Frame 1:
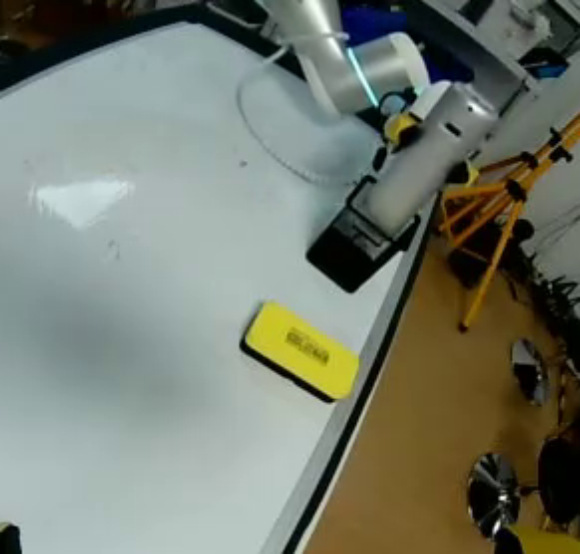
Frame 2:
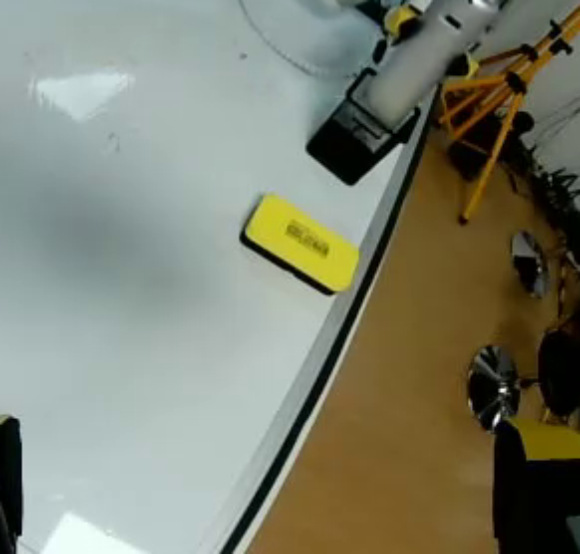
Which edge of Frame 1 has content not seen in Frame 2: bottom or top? top
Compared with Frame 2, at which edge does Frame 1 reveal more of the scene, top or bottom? top
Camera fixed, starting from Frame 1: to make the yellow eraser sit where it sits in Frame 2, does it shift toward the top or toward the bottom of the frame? toward the top
